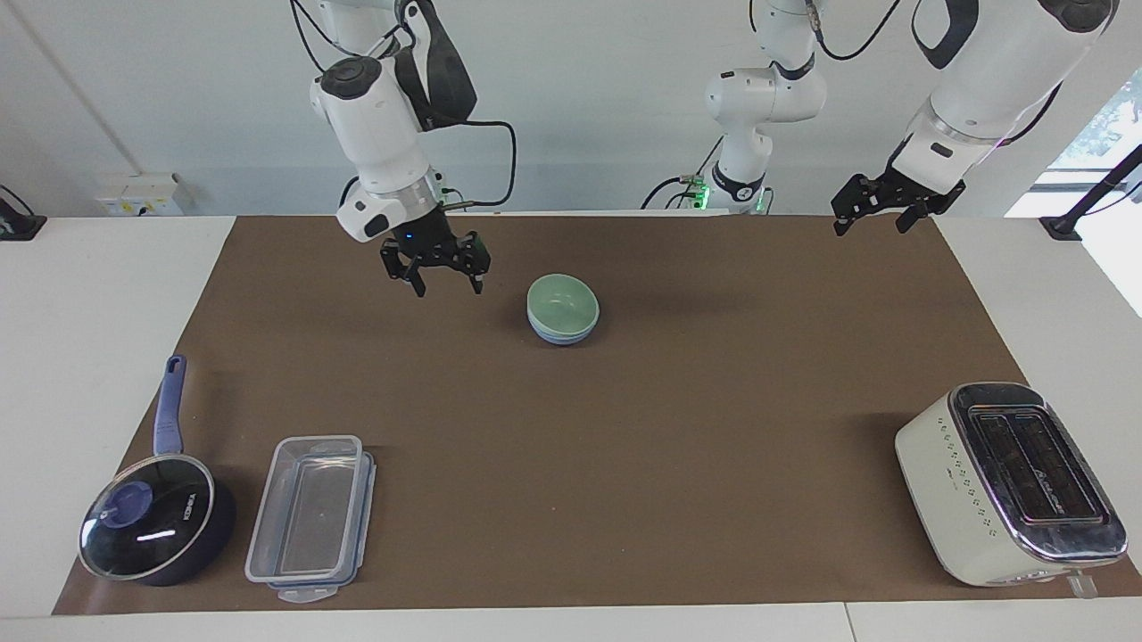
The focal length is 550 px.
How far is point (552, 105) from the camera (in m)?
1.72
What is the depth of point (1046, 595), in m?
0.81
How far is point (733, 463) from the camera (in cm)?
91.7
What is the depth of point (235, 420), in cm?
94.2
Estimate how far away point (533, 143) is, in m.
1.83
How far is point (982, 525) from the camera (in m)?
0.73
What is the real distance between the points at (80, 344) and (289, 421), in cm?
45.2
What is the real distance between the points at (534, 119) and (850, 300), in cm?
111.9
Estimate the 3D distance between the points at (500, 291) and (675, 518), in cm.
54.9
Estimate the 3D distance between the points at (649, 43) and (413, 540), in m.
1.43
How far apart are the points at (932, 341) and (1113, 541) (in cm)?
45.4
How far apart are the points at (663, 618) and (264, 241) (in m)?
1.07
